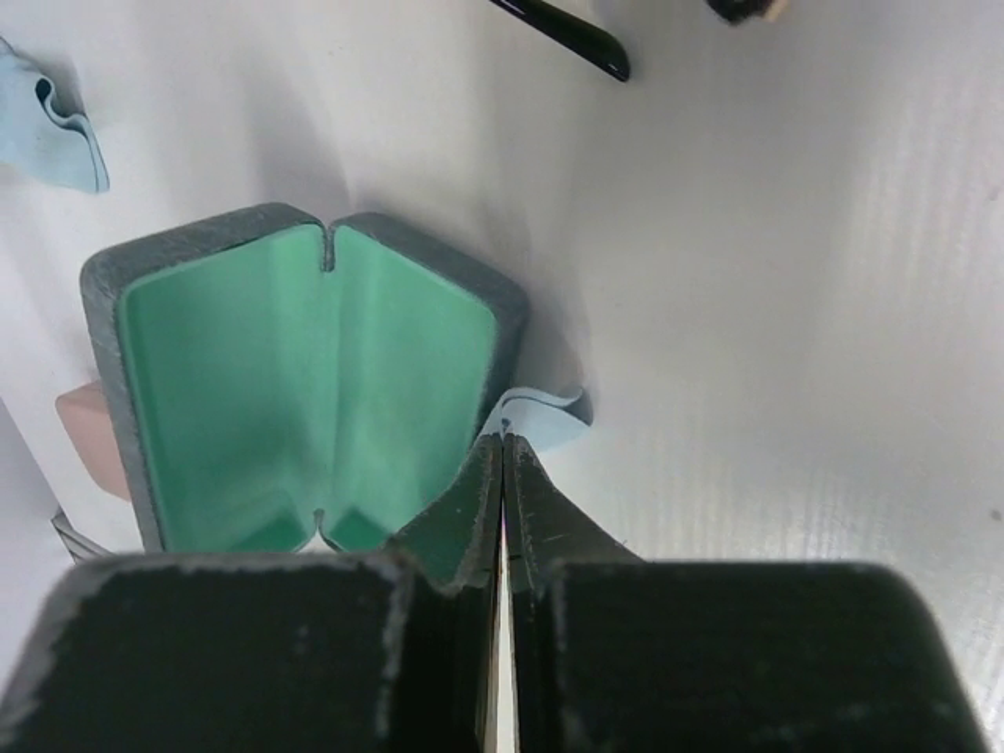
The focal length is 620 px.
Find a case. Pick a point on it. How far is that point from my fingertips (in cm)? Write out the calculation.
Where the fingertips would meet: pixel (504, 450), depth ≈ 14.9 cm
Case: pixel (298, 392), depth ≈ 22.6 cm
Forward = object depth - fingertip depth = 22.6 - 14.9 = 7.7 cm
Right of the fingertips ≈ -7.6 cm
Down from the fingertips ≈ -1.2 cm
Total distance = √(forward² + right² + down²) = √(7.7² + (-7.6)² + (-1.2)²) = 10.9 cm
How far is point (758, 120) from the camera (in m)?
0.12
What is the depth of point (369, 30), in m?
0.17
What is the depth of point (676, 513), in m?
0.18
